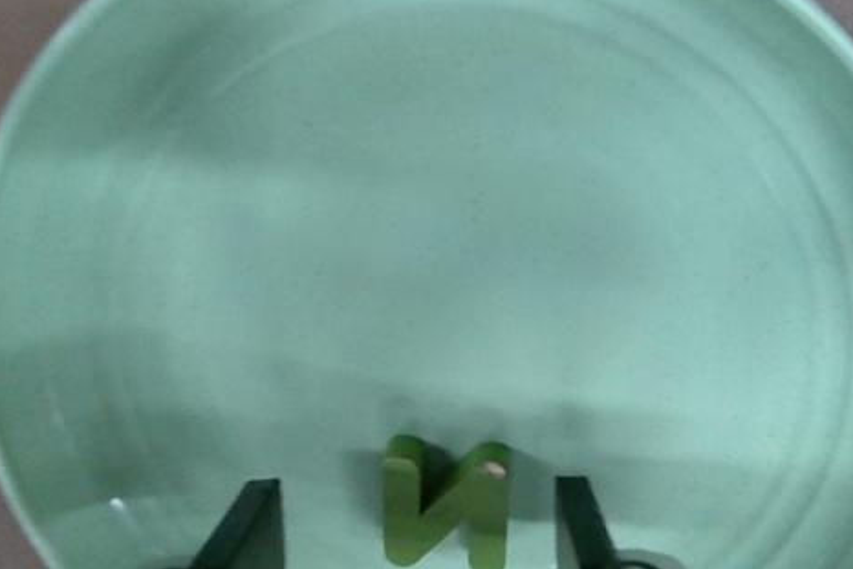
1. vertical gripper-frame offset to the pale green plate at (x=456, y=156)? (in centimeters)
Up 8.1 cm.
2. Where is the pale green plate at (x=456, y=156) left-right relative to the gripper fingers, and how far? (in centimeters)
Right 0.9 cm.
